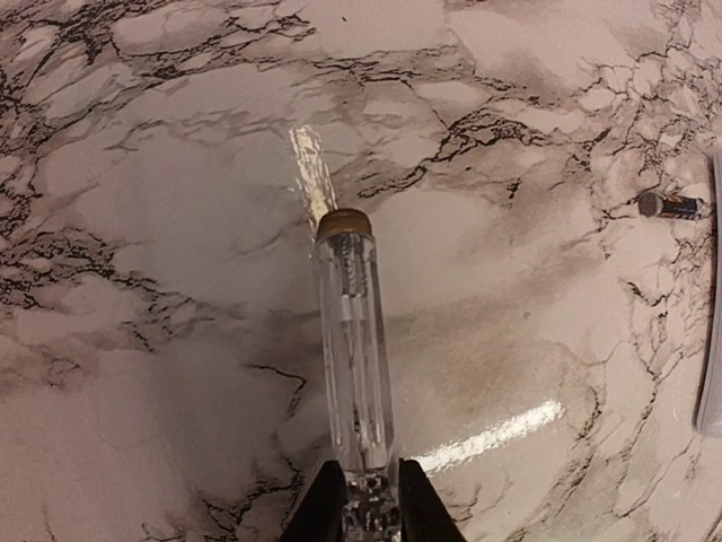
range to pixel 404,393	100 mm
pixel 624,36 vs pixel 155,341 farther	pixel 624,36
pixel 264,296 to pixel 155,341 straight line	33 mm
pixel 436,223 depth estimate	104 mm
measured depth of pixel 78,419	83 mm
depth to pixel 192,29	94 mm
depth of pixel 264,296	95 mm
